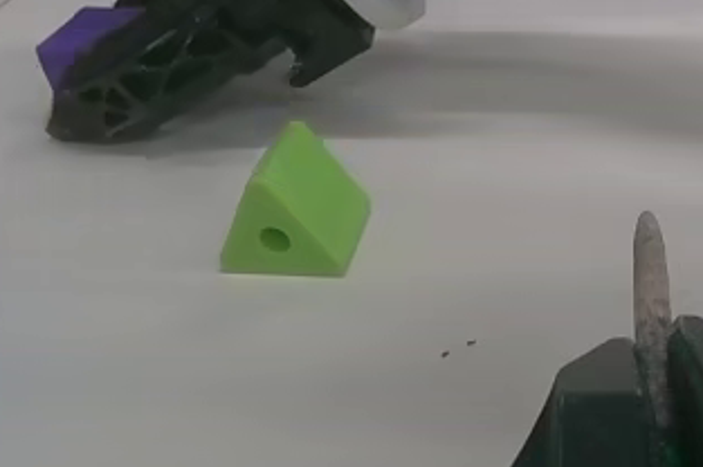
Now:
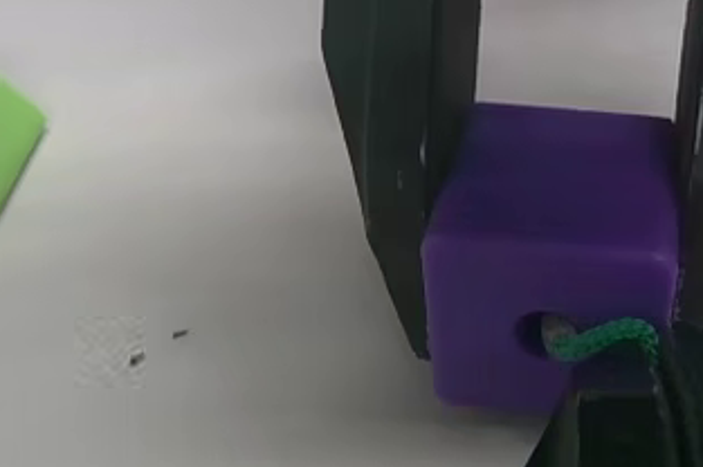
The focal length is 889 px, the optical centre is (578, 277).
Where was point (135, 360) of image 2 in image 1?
[445, 354]
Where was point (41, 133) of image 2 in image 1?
[368, 212]
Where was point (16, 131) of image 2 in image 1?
[356, 208]
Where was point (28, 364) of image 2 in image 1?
[380, 349]
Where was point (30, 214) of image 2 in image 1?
[367, 261]
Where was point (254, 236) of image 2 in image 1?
[513, 284]
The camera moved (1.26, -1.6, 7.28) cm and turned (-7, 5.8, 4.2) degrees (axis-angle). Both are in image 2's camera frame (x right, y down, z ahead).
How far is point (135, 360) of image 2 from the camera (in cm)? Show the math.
In image 1: (445, 354)
Lens distortion: small
With the camera's turn undone = (445, 354) rotated by (7, -5.8, -4.2) degrees = (354, 259)
Disparity in x = 354 - 135 = 219 px
Pixels from centre = 354 - 578 = -224 px
Depth = (focal length * move right - pixels from centre * move ahead) / disparity = (889 * 1.26 - (-224) * 7.28) / 219 = (1120.14 - (-1630.72)) / 219 = 2750.86 / 219 = 12.6 cm
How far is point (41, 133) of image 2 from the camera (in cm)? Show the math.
In image 1: (368, 212)
Lens distortion: too large to triangulate
Estimated depth: about 15.6 cm
